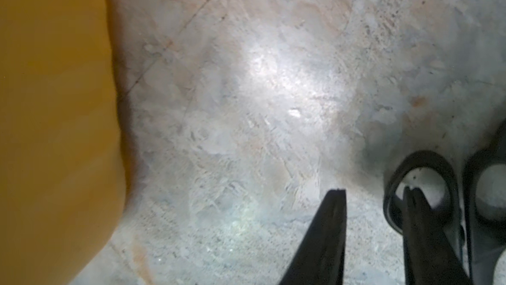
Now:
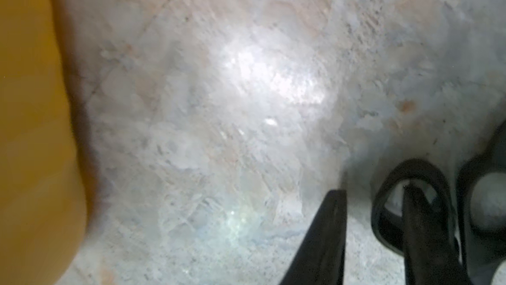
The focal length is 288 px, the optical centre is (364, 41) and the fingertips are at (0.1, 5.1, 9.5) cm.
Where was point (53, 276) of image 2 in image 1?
[93, 251]
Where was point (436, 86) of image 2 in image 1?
[446, 84]
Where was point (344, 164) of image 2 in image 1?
[359, 154]
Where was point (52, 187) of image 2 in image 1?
[96, 169]
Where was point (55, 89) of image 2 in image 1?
[104, 79]
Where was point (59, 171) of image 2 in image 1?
[103, 154]
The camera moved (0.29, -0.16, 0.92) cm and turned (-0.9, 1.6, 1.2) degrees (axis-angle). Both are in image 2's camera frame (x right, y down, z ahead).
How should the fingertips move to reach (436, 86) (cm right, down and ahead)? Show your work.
Match in image 1: (446, 84)
Lens distortion: small
With the camera's turn undone = (446, 84) rotated by (0.9, -1.6, -1.2) degrees = (438, 77)
Parallax in y = 77 - 86 = -9 px, too small to triangulate
Depth by eye: about 8.8 cm
Right of the camera = (x - centre x) * depth / focal length = (436 - 364) * 8.8 / 288 = 2.2 cm
Down from the camera = (y - centre y) * depth / focal length = (86 - 41) * 8.8 / 288 = 1.4 cm
From the fingertips = (right, down, depth) - fingertips = (2.2, 1.4, 8.8) - (0.1, 5.1, 9.5) = (2.1, -3.7, -0.7) cm
If I closed now, would that point be between the fingertips? no
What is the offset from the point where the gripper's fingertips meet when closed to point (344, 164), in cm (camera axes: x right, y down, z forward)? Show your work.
Match in image 1: (359, 154)
Lens distortion: small
With the camera's turn undone = (359, 154) rotated by (0.9, -1.6, -1.2) degrees = (353, 149)
Parallax in y = 149 - 164 = -15 px
Pixels from centre = 149 - 41 = 108 px
Depth = (focal length * move down - pixels from centre * move ahead) / parallax = (288 * (-0.16) - 108 * 0.92) / (-15) = (-46.08 - 99.36) / (-15) = -145.44 / (-15) = 9.7 cm
Right of the camera: about -0.7 cm
Down from the camera: about 3.9 cm
From the fingertips = (right, down, depth) - fingertips = (-0.7, 3.9, 9.7) - (0.1, 5.1, 9.5) = (-0.8, -1.2, 0.2) cm
If I closed now, would that point be between the fingertips? maybe
